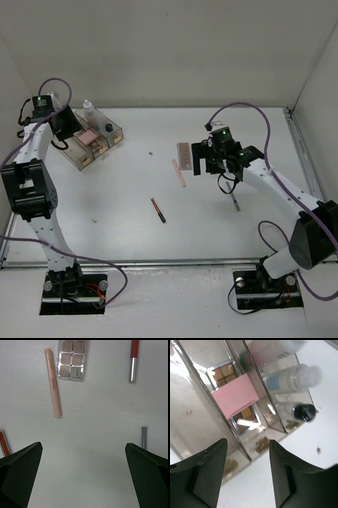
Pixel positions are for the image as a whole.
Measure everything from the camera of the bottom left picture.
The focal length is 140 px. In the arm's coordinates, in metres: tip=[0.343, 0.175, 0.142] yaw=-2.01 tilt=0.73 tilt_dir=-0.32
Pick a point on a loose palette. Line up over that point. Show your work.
Loose palette: at (71, 360)
Where the gripper would land: (91, 427)
Gap right in the picture ≈ -0.034 m
Gap up in the picture ≈ 0.127 m
Picture right, in the arm's axes = (cos(yaw), sin(yaw)) = (cos(-2.01), sin(-2.01)) = (-0.425, -0.905)
Picture up, in the arm's axes = (-sin(yaw), cos(yaw)) = (0.905, -0.425)
Move = gap right × picture right + gap up × picture up = -0.034 × (-0.425, -0.905) + 0.127 × (0.905, -0.425) = (0.129, -0.023) m
New position = tip + move = (0.343, 0.175) + (0.129, -0.023) = (0.472, 0.152) m
Length of the move = √(0.129² + (-0.023)²) = 0.131 m
Lined up before moving (within 0.02 m)? 0.131 ≥ 0.02, so no
